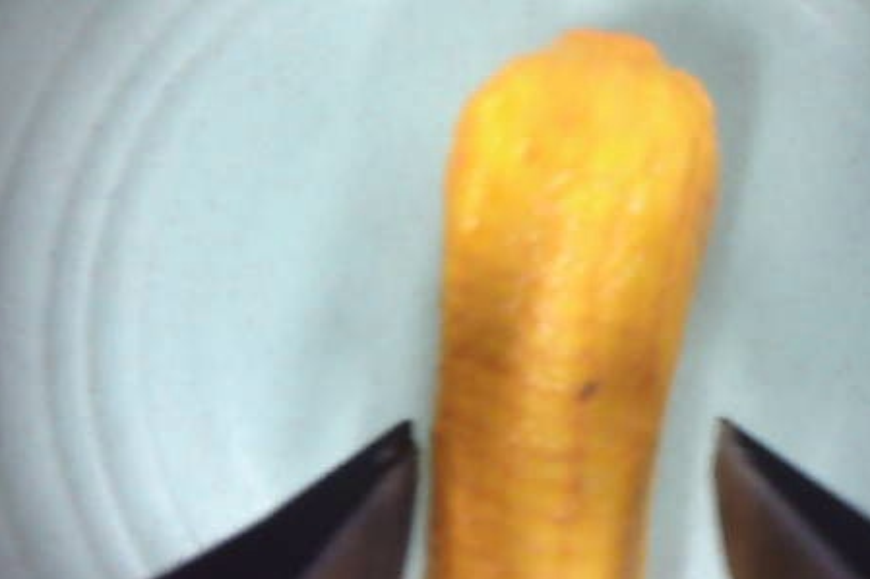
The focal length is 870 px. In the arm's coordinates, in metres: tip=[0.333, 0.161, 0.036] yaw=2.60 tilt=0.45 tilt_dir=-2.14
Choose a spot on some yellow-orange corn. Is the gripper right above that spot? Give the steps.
Yellow-orange corn: at (572, 337)
Where the gripper would land: (566, 442)
Error right in the picture: about 0.000 m
Error up in the picture: about 0.015 m
Picture right, in the arm's axes = (cos(yaw), sin(yaw)) = (cos(2.60), sin(2.60)) = (-0.857, 0.516)
Picture up, in the arm's axes = (-sin(yaw), cos(yaw)) = (-0.516, -0.857)
Move = error right * picture right + error up * picture up = 0.000 * (-0.857, 0.516) + 0.015 * (-0.516, -0.857) = (-0.008, -0.013) m
Target = tip + move = (0.333, 0.161) + (-0.008, -0.013) = (0.325, 0.148) m
Length of the move = sqrt((-0.008)^2 + (-0.013)^2) = 0.015 m
Lined up (within 0.02 m)? 0.015 < 0.02, so yes
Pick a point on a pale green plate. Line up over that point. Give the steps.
Pale green plate: at (186, 200)
Where the gripper would land: (566, 442)
Error right in the picture: about -0.067 m
Error up in the picture: about 0.039 m
Picture right, in the arm's axes = (cos(yaw), sin(yaw)) = (cos(2.60), sin(2.60)) = (-0.857, 0.516)
Picture up, in the arm's axes = (-sin(yaw), cos(yaw)) = (-0.516, -0.857)
Move = error right * picture right + error up * picture up = -0.067 * (-0.857, 0.516) + 0.039 * (-0.516, -0.857) = (0.037, -0.068) m
Target = tip + move = (0.333, 0.161) + (0.037, -0.068) = (0.370, 0.093) m
Length of the move = sqrt(0.037^2 + (-0.068)^2) = 0.077 m
Lined up already (within 0.02 m)? 0.077 >= 0.02, so no
